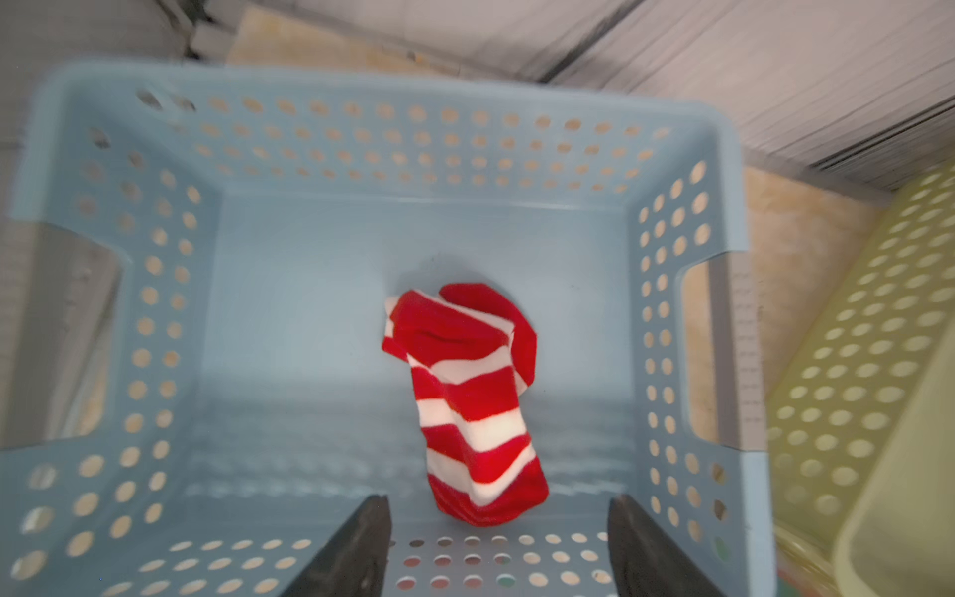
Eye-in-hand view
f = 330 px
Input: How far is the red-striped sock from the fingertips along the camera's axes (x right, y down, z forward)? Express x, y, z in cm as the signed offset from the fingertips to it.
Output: -1.1, -1.7, 6.0
